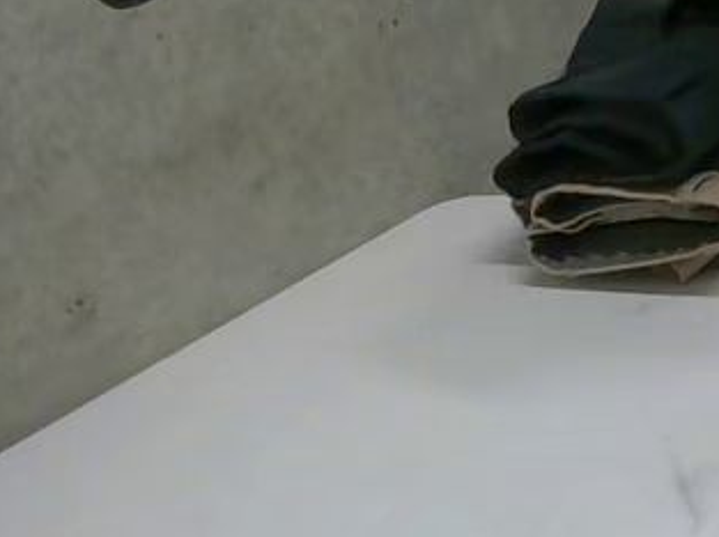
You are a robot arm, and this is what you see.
(1) the depth at the spot at (692, 382)?
Solution: about 50.7 centimetres
(2) Which is further into the scene, the spot at (455, 8) or the spot at (47, 496)?
Solution: the spot at (455, 8)
(3) Find the depth of the spot at (398, 198).
Solution: about 99.4 centimetres
(4) What is the Euclidean distance between the spot at (47, 496) and the spot at (308, 361)?
Solution: about 19.6 centimetres
